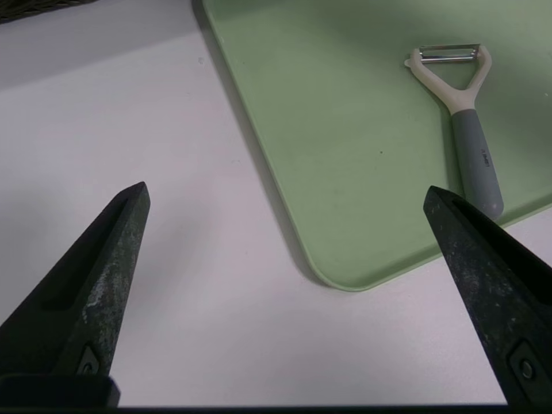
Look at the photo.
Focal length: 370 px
The spot at pixel 189,177 lies at roughly 263 mm from the camera.
The spot at pixel 7,75 and the spot at pixel 265,102 are 188 mm apart.
The vector from the spot at pixel 291,43 to the spot at pixel 462,264 has a length of 240 mm.
The camera sees the spot at pixel 241,130 at a depth of 275 mm.
The estimated distance from the spot at pixel 189,177 to the spot at pixel 110,331 is 186 mm.
Comparing the spot at pixel 110,331 and the spot at pixel 265,102, the more distant object is the spot at pixel 265,102.
The distance between the lens and the spot at pixel 462,264 is 104 mm.
The photo places the spot at pixel 7,75 at a depth of 256 mm.
